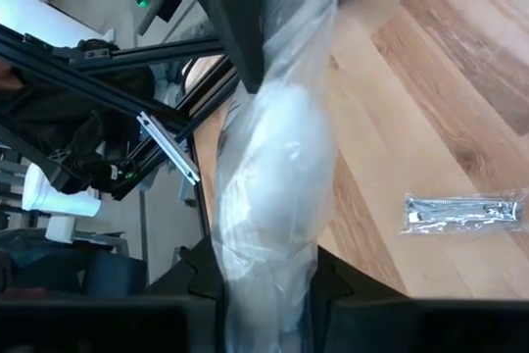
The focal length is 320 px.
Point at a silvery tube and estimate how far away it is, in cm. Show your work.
Location: (461, 212)
Opposite edges: (466, 196), (467, 230)
Size in the image = sqrt((467 - 466)^2 + (230 - 196)^2) = 34 px
Physical size: about 2.8 cm
Depth = focal length * physical size / size in the image = 320 * 2.8 / 34 = 26.4 cm
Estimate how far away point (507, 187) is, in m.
0.25
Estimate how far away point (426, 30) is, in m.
0.33
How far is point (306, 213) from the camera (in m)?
0.08
